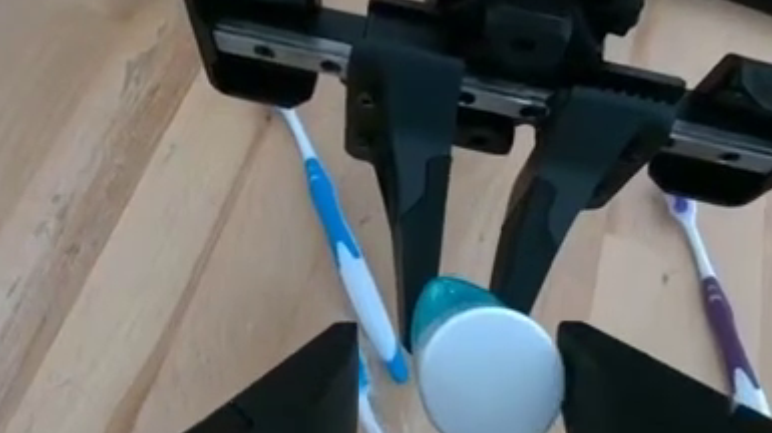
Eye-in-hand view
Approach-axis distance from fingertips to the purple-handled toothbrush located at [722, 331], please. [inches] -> ~7.7in
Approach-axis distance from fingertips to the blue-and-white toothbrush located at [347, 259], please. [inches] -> ~7.4in
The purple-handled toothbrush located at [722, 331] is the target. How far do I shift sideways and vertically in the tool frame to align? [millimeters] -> right: 157mm and down: 106mm
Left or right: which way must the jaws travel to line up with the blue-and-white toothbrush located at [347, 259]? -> left
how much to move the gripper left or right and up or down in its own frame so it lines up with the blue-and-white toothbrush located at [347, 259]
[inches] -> left: 1.3in and down: 2.5in
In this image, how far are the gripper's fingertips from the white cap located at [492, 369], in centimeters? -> ~1.2cm
